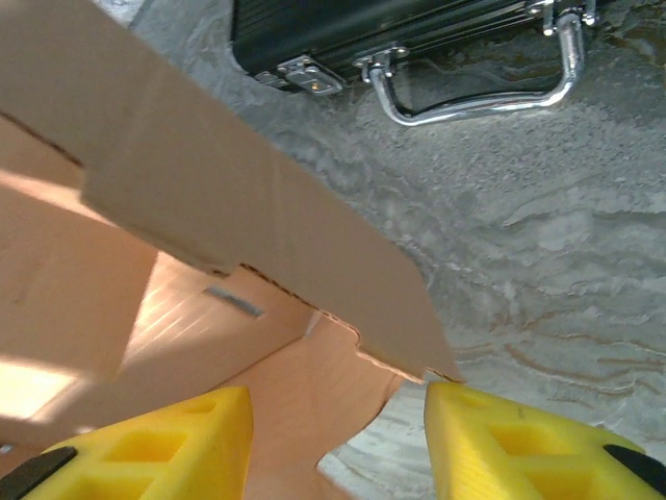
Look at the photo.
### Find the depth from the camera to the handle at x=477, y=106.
20.8 centimetres

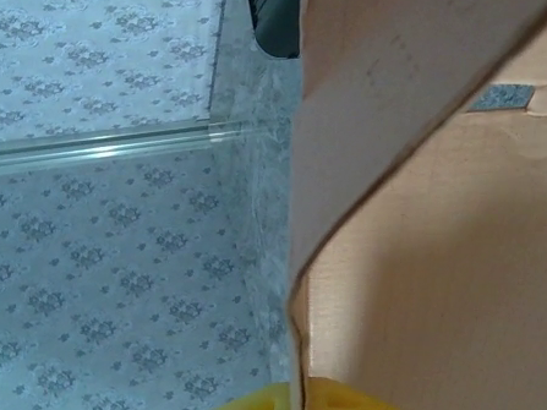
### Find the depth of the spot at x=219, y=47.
62.7 centimetres

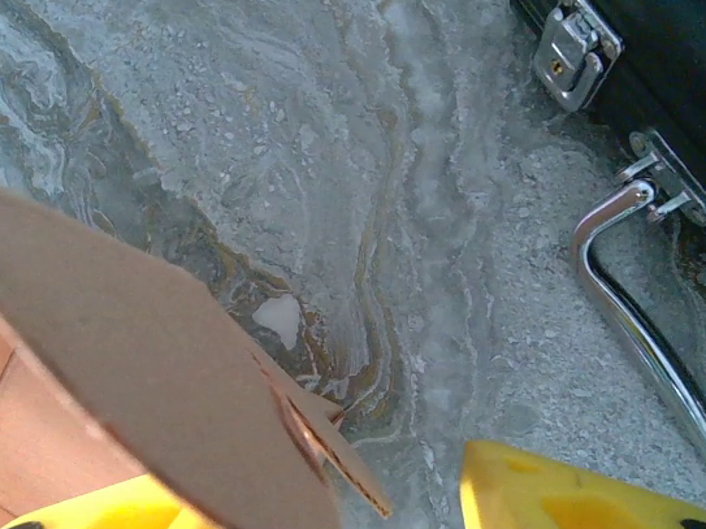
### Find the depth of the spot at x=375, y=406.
19.0 centimetres

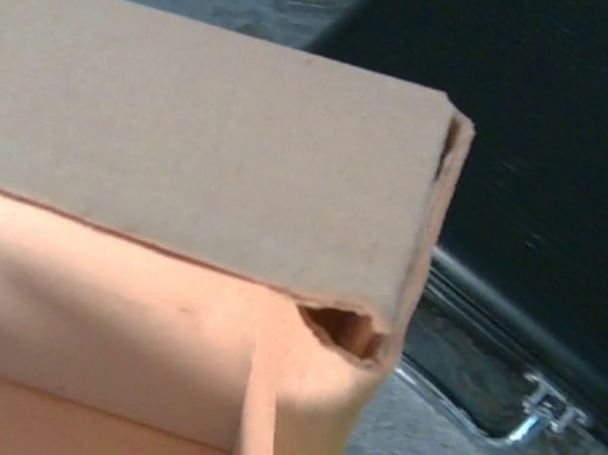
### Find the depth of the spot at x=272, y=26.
39.2 centimetres

